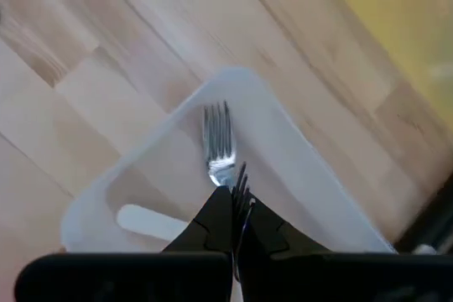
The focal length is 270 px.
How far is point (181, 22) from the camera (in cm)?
19.5
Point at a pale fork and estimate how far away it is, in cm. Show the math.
Pixel: (219, 151)
Opposite edges: (203, 145), (234, 143)
Apparent size = √((234 − 203)² + (145 − 143)²) = 31 px
True size ≈ 2.4 cm
Depth = focal length × true size ÷ apparent size = 270 × 2.4 ÷ 31 = 20.9 cm
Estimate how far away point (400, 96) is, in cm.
23.9
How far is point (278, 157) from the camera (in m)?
0.218
